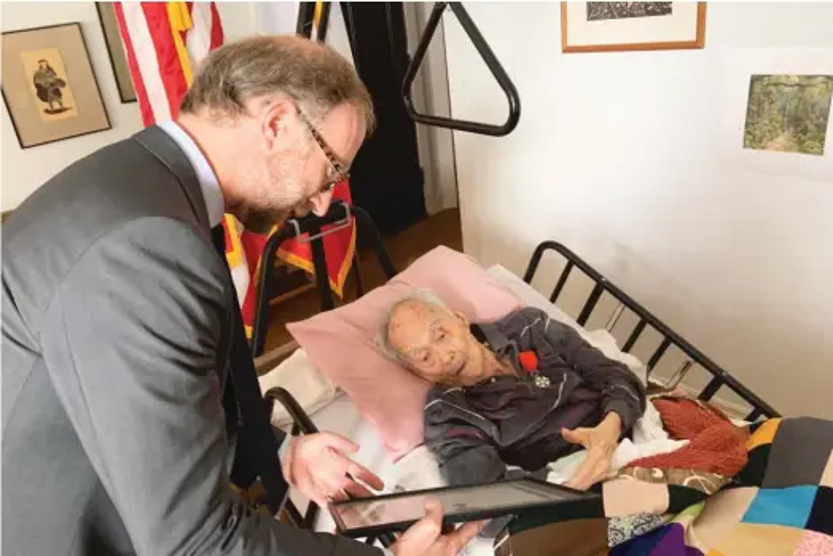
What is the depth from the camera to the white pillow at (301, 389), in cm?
185.0
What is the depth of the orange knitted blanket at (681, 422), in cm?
149.2
